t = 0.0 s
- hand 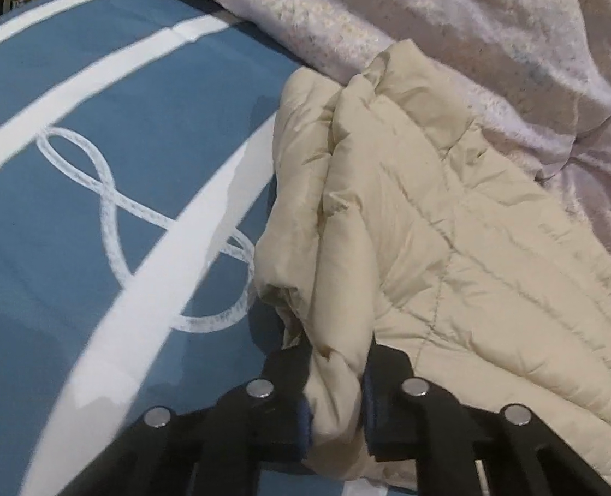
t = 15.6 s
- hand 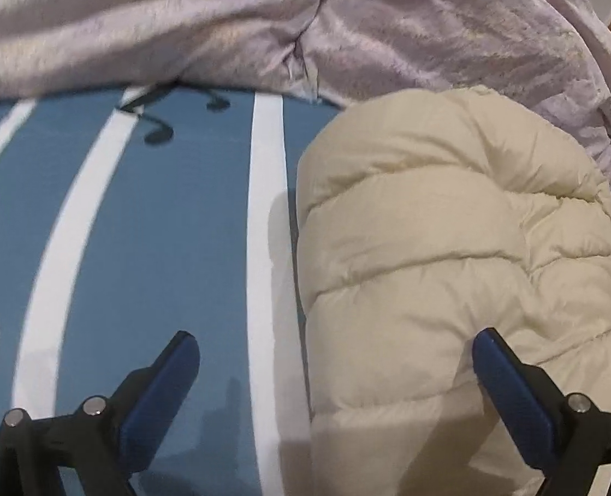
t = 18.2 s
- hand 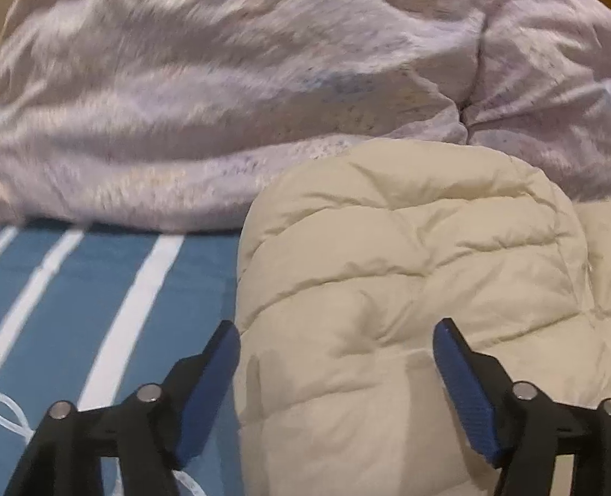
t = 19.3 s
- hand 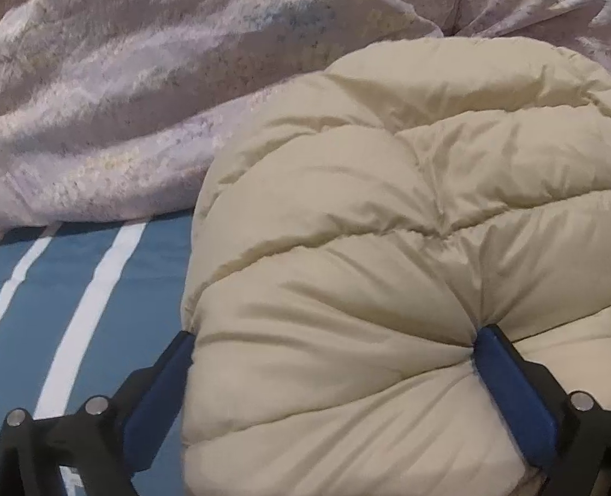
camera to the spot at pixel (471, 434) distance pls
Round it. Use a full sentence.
The z-distance from the camera to the spot at pixel (471, 434) is 7 cm.

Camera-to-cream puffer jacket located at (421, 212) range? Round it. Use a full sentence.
The z-distance from the camera to the cream puffer jacket located at (421, 212) is 9 cm.

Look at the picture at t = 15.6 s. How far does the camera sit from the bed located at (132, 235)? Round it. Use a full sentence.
The bed located at (132, 235) lies at roughly 19 cm from the camera.

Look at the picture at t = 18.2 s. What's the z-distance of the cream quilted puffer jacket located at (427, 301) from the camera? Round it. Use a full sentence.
Looking through the camera, the cream quilted puffer jacket located at (427, 301) is about 13 cm away.

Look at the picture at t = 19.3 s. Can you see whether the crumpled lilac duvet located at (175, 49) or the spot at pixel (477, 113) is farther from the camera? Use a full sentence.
Ranking the crumpled lilac duvet located at (175, 49) and the spot at pixel (477, 113) by depth, the farther comes out as the crumpled lilac duvet located at (175, 49).

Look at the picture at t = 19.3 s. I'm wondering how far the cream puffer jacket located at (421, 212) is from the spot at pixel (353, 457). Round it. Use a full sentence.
The segment joining the spot at pixel (353, 457) and the cream puffer jacket located at (421, 212) has a length of 7 cm.

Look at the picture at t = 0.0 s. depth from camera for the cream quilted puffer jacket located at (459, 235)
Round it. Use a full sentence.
From the lens, the cream quilted puffer jacket located at (459, 235) is about 20 cm away.

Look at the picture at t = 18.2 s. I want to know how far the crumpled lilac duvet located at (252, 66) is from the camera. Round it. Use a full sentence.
The crumpled lilac duvet located at (252, 66) appears at a camera distance of 26 cm.

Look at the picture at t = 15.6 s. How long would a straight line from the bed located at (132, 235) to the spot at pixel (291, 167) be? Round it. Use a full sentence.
The actual distance between the bed located at (132, 235) and the spot at pixel (291, 167) is close to 13 cm.

